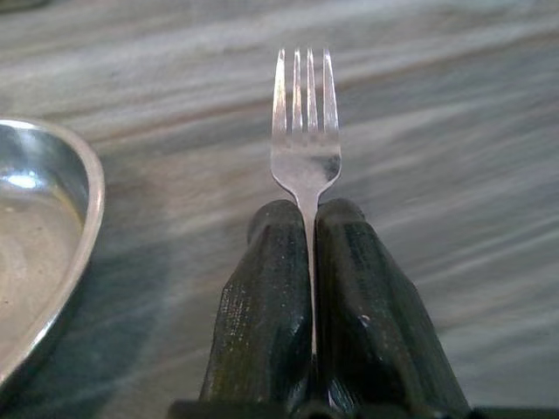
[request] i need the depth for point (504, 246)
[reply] Its depth is about 12.7 cm.
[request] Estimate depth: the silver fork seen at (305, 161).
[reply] Maybe 12.2 cm.
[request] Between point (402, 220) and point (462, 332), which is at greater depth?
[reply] I think point (402, 220).
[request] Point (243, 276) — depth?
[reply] Depth: 6.8 cm.
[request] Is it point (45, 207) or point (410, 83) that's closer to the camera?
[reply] That would be point (45, 207).
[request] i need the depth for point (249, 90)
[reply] Estimated at 21.7 cm.
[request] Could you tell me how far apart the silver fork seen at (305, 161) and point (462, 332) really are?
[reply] Estimated: 7.4 cm.
